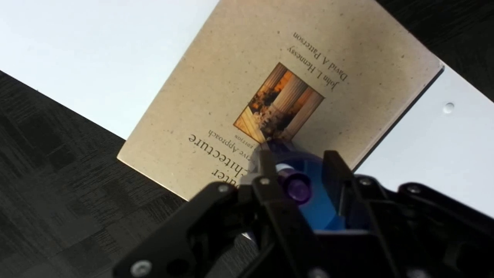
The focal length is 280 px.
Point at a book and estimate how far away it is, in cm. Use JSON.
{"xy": [302, 72], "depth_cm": 24.6}
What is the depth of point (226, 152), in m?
0.26
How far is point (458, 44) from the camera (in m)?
0.95
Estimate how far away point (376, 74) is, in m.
0.25
